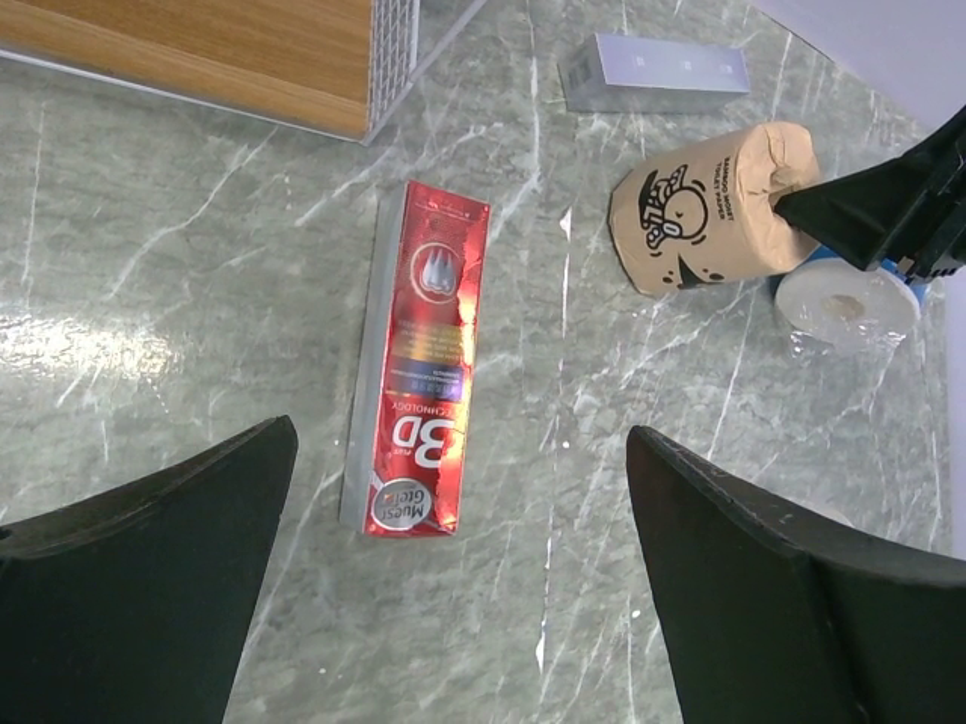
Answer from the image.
- Would the tan roll near x=696, y=222 remain out ahead of the end effector after it moves 10 cm forward? Write 1 for yes and 0 for no.
= 1
- Relative to the hand, does the tan roll near x=696, y=222 fall on the left or right?
= right
